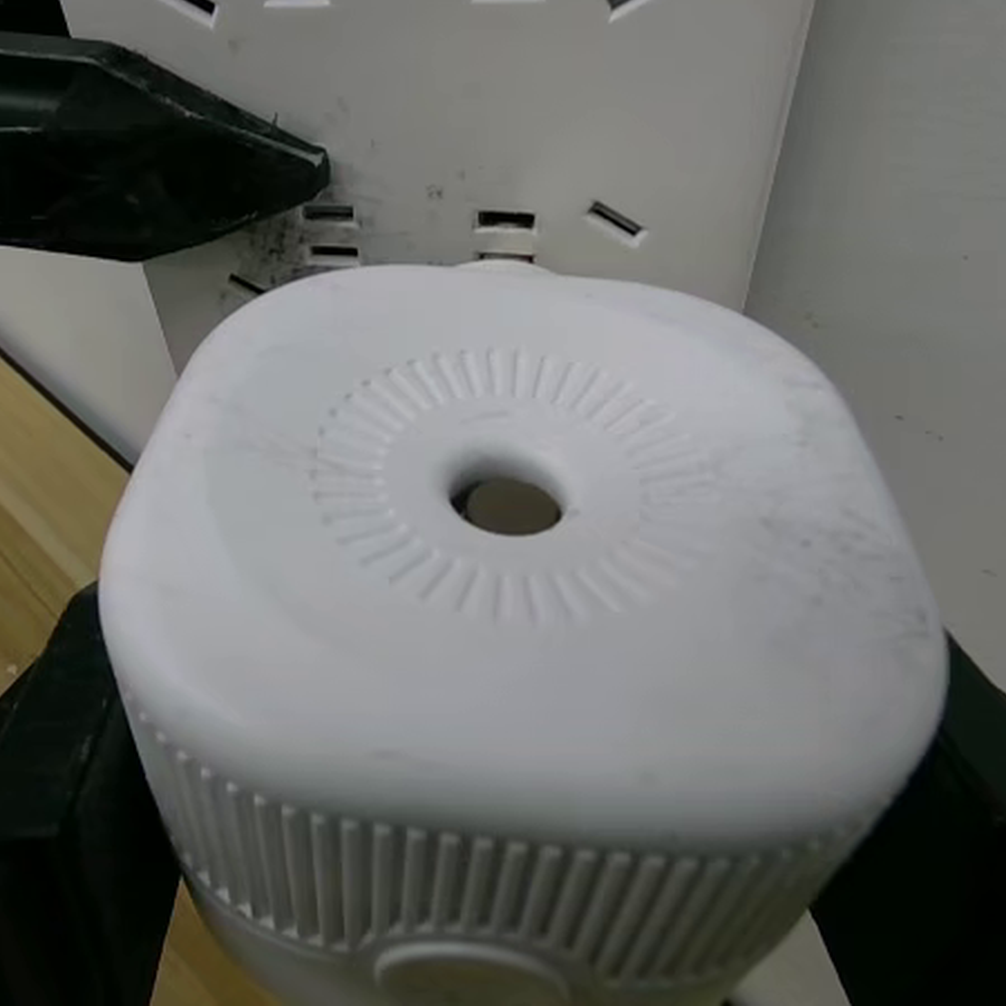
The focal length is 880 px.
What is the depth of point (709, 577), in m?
0.062
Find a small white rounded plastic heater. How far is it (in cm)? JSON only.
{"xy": [519, 613], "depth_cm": 6.0}
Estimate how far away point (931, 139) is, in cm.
10.9
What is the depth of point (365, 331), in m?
0.077
